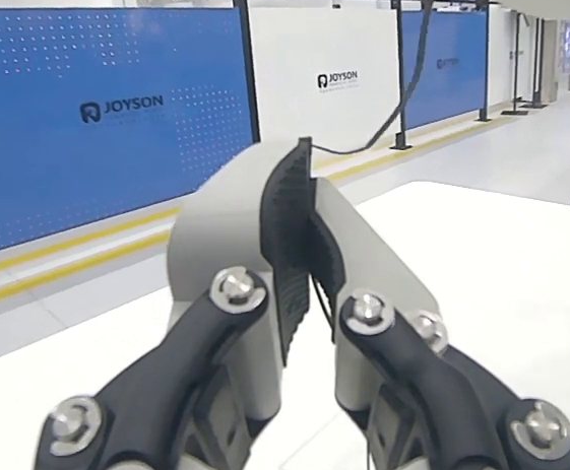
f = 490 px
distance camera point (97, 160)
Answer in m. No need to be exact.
2.2 metres
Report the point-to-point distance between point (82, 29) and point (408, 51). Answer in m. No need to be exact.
2.5 metres
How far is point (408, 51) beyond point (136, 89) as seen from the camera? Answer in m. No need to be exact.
1.4 metres
